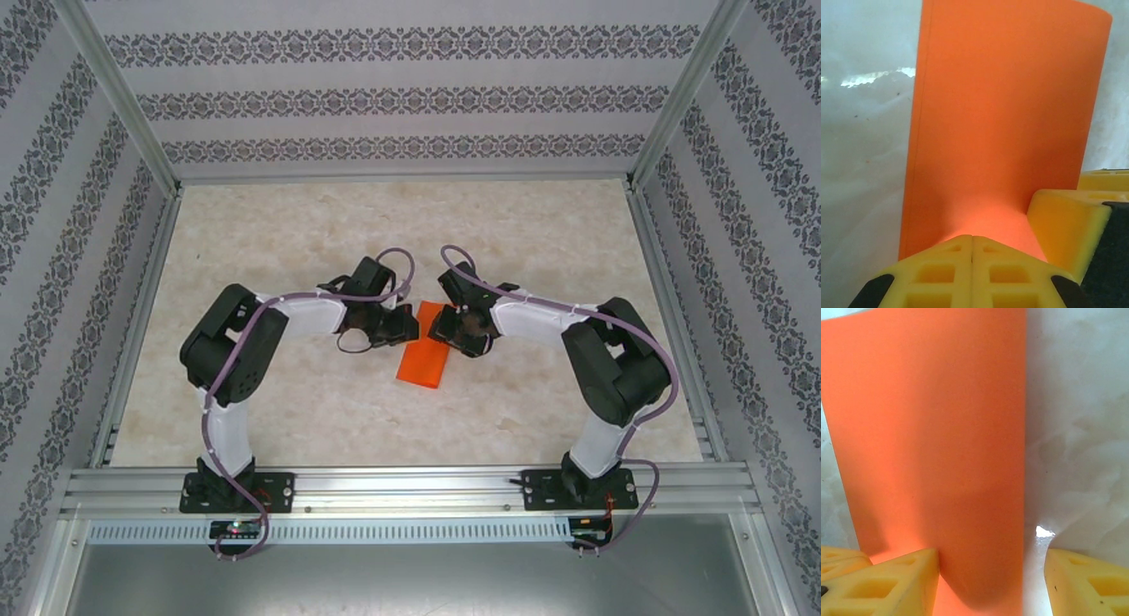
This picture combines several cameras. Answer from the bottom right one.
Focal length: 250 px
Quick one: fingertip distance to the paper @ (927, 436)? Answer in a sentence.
The paper @ (927, 436) lies roughly 5.1 cm from the fingertips.
